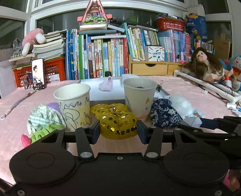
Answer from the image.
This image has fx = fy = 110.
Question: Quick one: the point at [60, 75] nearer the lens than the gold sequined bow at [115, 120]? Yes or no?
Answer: No.

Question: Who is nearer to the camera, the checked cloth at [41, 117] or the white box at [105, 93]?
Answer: The checked cloth.

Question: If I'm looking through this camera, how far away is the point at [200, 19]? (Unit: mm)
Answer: 511 millimeters.

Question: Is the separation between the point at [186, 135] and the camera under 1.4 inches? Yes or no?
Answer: No.

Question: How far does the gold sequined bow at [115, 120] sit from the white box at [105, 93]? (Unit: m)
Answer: 0.275 meters.

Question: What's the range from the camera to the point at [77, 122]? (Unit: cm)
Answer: 20.1 centimeters.

